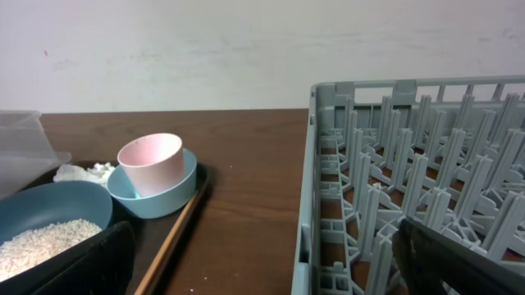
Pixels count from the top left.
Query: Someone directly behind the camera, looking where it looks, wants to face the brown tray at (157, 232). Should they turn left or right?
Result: Left.
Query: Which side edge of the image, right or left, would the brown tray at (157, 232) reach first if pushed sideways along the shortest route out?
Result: Left.
